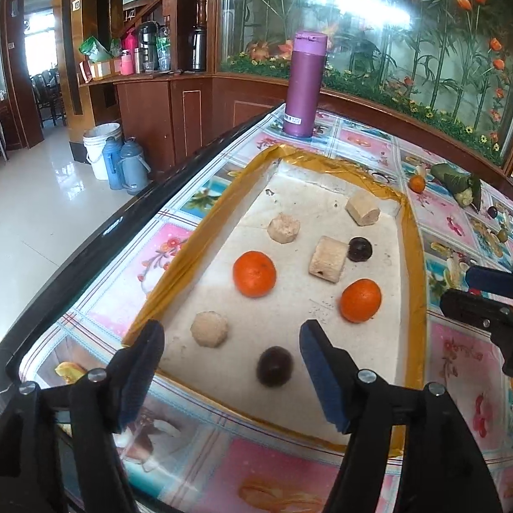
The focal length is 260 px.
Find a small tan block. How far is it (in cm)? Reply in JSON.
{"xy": [326, 264], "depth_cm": 20.0}
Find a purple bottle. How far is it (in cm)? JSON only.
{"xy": [310, 46], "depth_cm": 32.0}
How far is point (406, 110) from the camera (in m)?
0.905
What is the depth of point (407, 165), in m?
0.424
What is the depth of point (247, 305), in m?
0.198
